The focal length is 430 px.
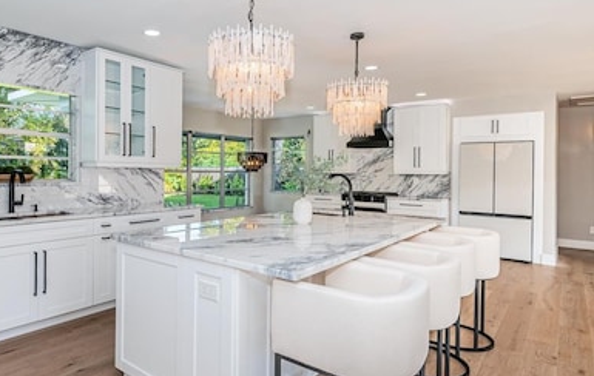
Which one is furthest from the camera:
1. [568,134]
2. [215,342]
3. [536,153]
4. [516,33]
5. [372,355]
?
[568,134]

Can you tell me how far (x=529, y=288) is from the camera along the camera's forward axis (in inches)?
206

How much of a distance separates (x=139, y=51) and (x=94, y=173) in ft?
4.20

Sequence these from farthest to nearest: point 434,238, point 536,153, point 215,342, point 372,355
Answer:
point 536,153
point 434,238
point 215,342
point 372,355

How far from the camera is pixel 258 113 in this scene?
2655 millimetres

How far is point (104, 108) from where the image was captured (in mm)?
3807

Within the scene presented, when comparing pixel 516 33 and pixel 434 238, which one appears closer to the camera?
pixel 434 238

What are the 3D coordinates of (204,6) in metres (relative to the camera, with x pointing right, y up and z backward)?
(-0.69, 1.31, -3.03)

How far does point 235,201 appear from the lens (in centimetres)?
873

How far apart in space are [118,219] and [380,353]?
2.79m

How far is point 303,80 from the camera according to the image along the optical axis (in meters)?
5.45

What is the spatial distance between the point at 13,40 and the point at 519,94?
21.1 feet

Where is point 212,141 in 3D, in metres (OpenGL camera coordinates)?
(-1.67, 0.90, -8.01)

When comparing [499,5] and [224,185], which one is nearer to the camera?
[499,5]

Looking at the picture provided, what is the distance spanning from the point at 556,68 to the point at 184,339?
4.99 meters

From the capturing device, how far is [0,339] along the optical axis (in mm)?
2824

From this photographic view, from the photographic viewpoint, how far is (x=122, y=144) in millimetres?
3951

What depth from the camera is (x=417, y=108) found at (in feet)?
23.6

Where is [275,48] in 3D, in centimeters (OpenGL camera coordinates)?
(-14, 79, -244)

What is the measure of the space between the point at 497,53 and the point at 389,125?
2.98 meters

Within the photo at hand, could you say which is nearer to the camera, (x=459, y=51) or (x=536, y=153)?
(x=459, y=51)

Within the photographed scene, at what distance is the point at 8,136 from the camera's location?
340cm

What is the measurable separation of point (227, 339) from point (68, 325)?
83.1 inches
